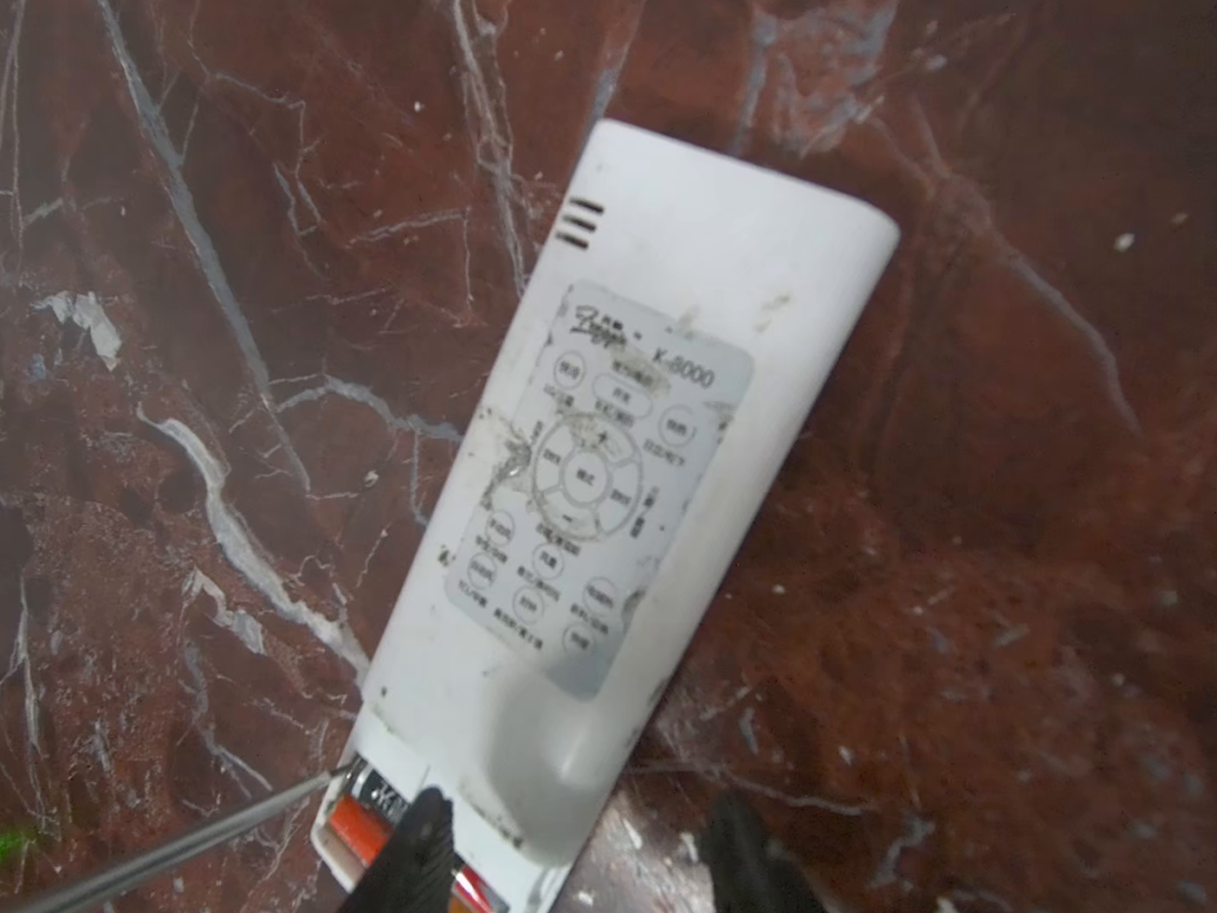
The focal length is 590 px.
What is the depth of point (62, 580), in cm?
19.9
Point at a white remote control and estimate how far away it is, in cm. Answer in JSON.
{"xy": [707, 273], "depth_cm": 9.3}
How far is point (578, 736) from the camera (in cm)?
10.1
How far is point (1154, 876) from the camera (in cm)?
8.3
